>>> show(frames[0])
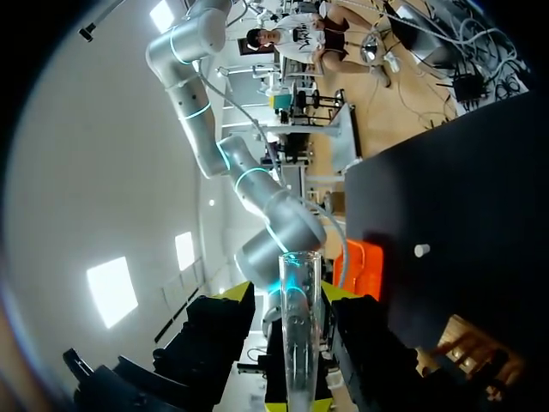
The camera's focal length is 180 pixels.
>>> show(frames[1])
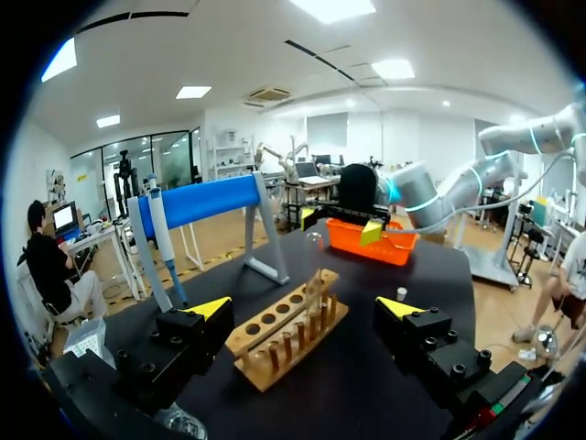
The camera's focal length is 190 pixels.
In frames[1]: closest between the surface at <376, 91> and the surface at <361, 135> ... the surface at <376, 91>
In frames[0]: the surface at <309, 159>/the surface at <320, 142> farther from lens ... the surface at <309, 159>
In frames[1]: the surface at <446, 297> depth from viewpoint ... 0.37 m
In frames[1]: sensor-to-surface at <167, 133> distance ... 4.03 m
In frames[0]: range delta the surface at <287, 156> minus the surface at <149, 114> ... 2.95 m
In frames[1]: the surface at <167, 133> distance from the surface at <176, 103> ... 1.69 m
